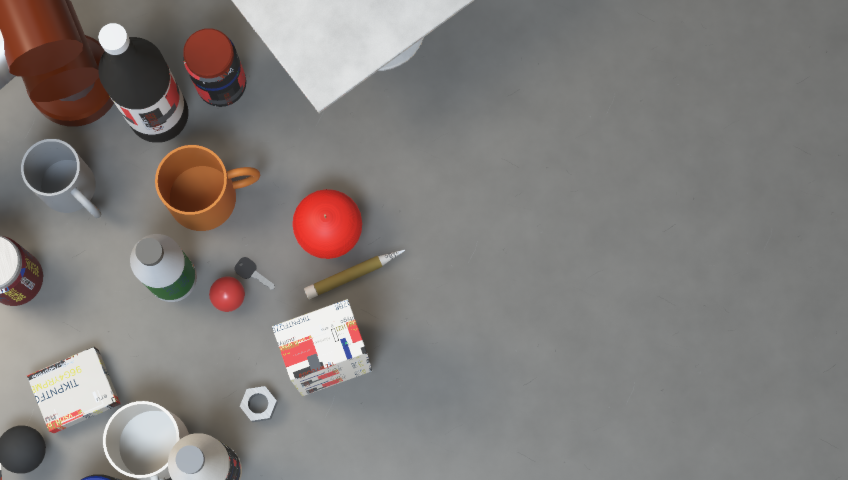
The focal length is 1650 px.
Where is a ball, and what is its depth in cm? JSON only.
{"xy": [21, 449], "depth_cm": 192.0}
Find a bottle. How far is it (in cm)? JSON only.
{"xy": [203, 459], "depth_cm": 176.6}
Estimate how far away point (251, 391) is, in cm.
196.8
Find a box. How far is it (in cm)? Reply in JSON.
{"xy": [73, 390], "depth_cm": 196.0}
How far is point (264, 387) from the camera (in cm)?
196.8
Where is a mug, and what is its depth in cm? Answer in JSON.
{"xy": [59, 177], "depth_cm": 203.7}
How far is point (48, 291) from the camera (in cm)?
201.3
